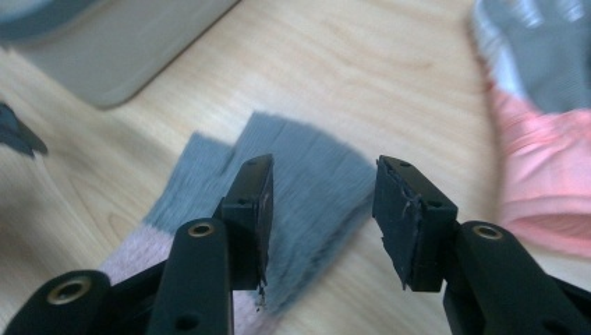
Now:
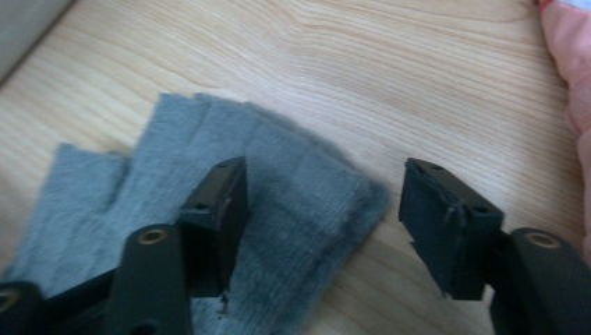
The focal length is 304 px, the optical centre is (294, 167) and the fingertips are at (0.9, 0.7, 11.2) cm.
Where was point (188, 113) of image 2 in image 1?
[272, 124]
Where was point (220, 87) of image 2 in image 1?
[289, 111]
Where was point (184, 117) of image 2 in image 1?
[269, 126]
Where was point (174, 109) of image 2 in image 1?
[263, 121]
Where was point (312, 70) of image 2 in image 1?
[348, 108]
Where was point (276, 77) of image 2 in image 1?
[325, 110]
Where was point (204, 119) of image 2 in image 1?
[282, 129]
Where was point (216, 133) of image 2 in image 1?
[290, 138]
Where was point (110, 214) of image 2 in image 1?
[224, 178]
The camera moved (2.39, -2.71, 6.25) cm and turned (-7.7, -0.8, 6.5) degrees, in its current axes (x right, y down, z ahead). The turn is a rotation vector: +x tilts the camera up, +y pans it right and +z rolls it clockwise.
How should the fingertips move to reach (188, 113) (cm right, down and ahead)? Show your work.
Match in image 1: (272, 124)
Lens distortion: small
Without the rotation = (272, 124) rotated by (7.7, 0.8, -6.5) degrees = (268, 84)
Disparity in x = 268 - 188 = 80 px
Pixels from centre = 268 - 294 = -26 px
Depth = (focal length * move right - pixels from centre * move ahead) / disparity = (304 * 2.39 - (-26) * 6.25) / 80 = (726.56 - (-162.5)) / 80 = 889.06 / 80 = 11.1 cm
Right of the camera = (x - centre x) * depth / focal length = (188 - 294) * 11.1 / 304 = -3.9 cm
Down from the camera = (y - centre y) * depth / focal length = (113 - 167) * 11.1 / 304 = -2.0 cm
Offset = (right, down, depth) - fingertips = (-3.9, -2.0, 11.1) - (0.9, 0.7, 11.2) = (-4.8, -2.7, -0.1) cm
If I closed now, would that point be between the fingertips? no
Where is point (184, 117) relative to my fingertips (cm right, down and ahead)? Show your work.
Match in image 1: (269, 126)
Lens distortion: small
Without the rotation = (269, 126) rotated by (7.7, 0.8, -6.5) degrees = (266, 87)
Disparity in x = 266 - 184 = 82 px
Pixels from centre = 266 - 294 = -28 px
Depth = (focal length * move right - pixels from centre * move ahead) / disparity = (304 * 2.39 - (-28) * 6.25) / 82 = (726.56 - (-175)) / 82 = 901.56 / 82 = 11.0 cm
Right of the camera = (x - centre x) * depth / focal length = (184 - 294) * 11.0 / 304 = -4.0 cm
Down from the camera = (y - centre y) * depth / focal length = (117 - 167) * 11.0 / 304 = -1.8 cm
Offset = (right, down, depth) - fingertips = (-4.0, -1.8, 11.0) - (0.9, 0.7, 11.2) = (-4.9, -2.5, -0.2) cm
If I closed now, would that point be between the fingertips? no
